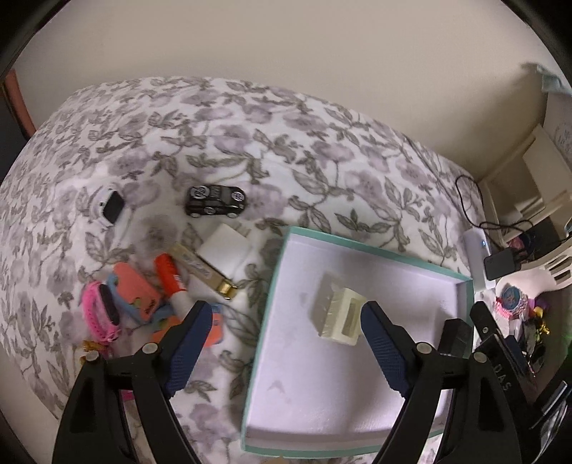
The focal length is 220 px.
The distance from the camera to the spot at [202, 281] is 196 mm.
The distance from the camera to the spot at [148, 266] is 207 mm.
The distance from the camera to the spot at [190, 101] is 319 mm.
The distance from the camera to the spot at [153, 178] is 248 mm.
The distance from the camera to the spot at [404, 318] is 231 mm.
